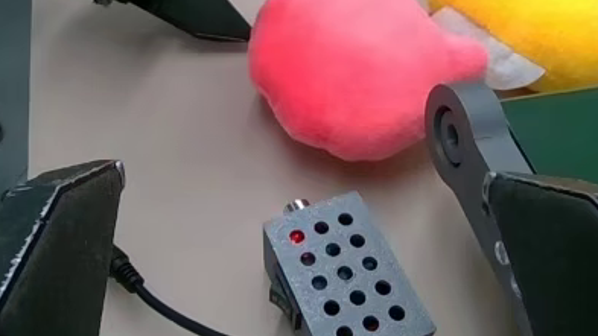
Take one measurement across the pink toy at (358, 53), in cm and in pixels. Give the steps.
Actual span ≈ 7.8 cm
Edge pixels: (284, 127), (413, 0)
Span in pixels = √((413 - 284)² + (127 - 0)²) = 181 px
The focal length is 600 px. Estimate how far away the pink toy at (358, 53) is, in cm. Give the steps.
Distance = focal length × actual span / span in pixels = 600 × 7.8 / 181 = 25.9 cm
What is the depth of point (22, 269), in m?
0.06
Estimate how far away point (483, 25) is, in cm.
27.4
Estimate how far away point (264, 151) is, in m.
0.28
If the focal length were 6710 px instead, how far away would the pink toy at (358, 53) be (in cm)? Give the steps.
Distance = focal length × actual span / span in pixels = 6710 × 7.8 / 181 = 289.2 cm
